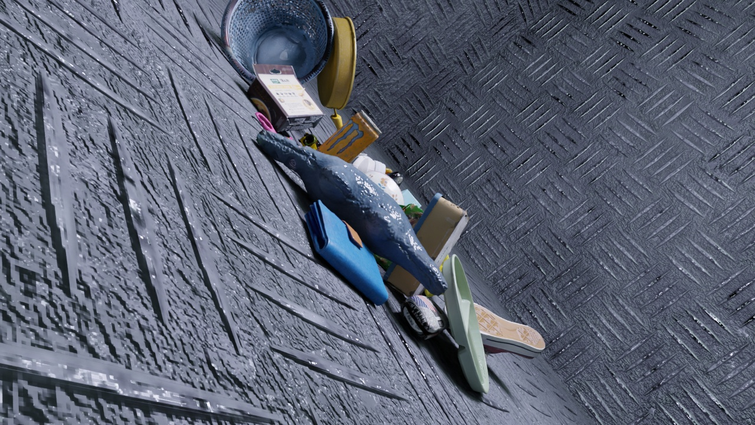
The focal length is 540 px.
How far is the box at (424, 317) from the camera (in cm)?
83.6
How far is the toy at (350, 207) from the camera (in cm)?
82.1
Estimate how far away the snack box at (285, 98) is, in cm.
103.2
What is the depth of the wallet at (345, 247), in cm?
72.1
